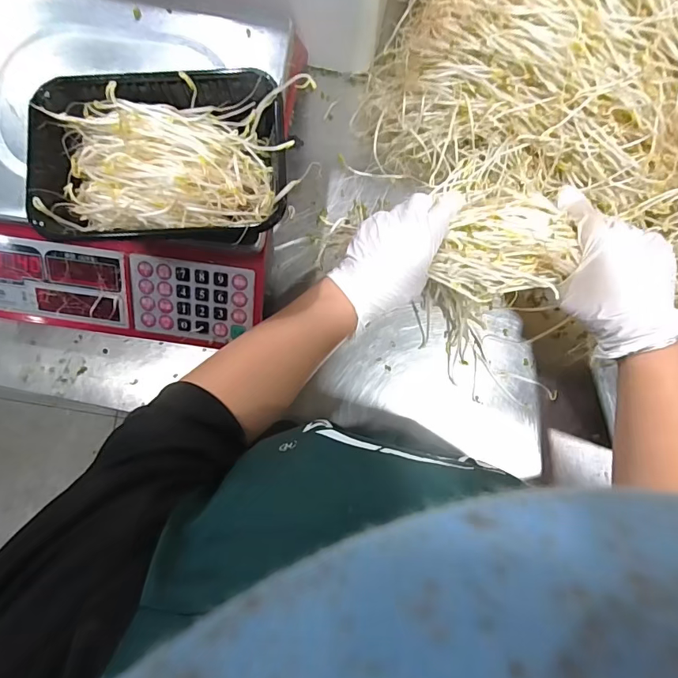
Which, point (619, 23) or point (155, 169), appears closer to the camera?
point (155, 169)

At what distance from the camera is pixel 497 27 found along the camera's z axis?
41.5 centimetres

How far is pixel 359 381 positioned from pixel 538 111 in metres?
0.325

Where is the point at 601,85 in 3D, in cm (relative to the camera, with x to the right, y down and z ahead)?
(24.3, -23.4, 40.7)

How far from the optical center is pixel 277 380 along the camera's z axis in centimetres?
35.6

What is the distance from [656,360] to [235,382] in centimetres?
31.6

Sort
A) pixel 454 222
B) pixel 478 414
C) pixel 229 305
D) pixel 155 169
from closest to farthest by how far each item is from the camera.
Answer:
pixel 155 169 → pixel 454 222 → pixel 229 305 → pixel 478 414

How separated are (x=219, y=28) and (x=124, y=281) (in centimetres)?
24.1

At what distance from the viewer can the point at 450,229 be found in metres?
0.376

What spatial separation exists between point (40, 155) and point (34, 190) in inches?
1.15

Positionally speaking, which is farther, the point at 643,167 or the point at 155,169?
the point at 643,167

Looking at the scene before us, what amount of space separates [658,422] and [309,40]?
1.620 ft

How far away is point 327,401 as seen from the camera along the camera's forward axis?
46.8 cm

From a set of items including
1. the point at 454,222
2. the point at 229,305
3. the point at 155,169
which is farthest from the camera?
the point at 229,305

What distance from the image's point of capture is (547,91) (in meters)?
0.429

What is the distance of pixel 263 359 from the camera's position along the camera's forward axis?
34.8 cm

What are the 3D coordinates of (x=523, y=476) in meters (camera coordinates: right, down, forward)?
(0.193, 0.144, 0.461)

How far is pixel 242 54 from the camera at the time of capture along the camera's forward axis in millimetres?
388

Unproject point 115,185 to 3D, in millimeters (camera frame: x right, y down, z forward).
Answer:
(-167, -115, 330)

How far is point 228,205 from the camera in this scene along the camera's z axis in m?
0.335

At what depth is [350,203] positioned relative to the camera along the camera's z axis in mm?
486

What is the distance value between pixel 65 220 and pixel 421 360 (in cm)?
34.1

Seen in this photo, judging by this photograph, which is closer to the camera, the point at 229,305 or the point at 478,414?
the point at 229,305
